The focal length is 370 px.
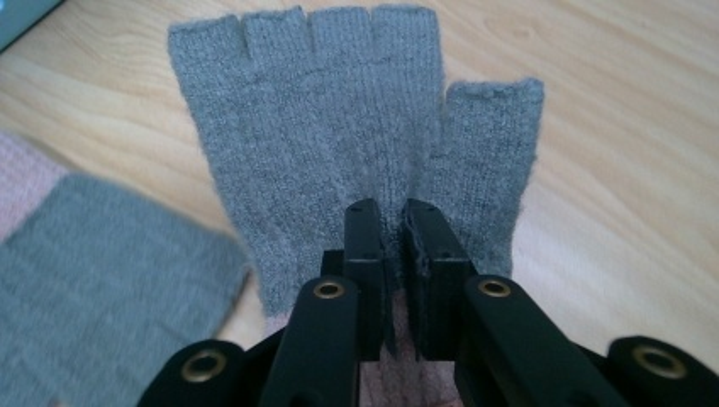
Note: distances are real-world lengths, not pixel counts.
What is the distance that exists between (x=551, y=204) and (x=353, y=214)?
0.13m

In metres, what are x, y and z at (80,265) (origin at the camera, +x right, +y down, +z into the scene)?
(-0.120, 0.027, 0.158)

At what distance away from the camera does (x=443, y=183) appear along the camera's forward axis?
130 millimetres

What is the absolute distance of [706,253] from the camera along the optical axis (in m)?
0.18

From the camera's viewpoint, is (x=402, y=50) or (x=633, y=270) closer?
(x=402, y=50)

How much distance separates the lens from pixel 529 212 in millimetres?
185

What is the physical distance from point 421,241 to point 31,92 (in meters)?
0.23

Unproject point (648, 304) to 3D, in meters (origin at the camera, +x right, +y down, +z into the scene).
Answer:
(0.136, 0.048, 0.172)

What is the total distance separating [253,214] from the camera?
128 millimetres

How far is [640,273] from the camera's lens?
6.95 inches

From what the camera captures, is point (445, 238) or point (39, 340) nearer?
point (445, 238)

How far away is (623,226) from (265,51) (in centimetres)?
18.6

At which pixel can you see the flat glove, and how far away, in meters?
(94,262), 0.159 meters

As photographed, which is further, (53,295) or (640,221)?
(640,221)

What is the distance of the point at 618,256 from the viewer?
0.18 meters

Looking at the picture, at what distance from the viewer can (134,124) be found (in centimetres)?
19.5

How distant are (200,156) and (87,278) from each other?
7.4 centimetres

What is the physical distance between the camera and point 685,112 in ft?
0.68
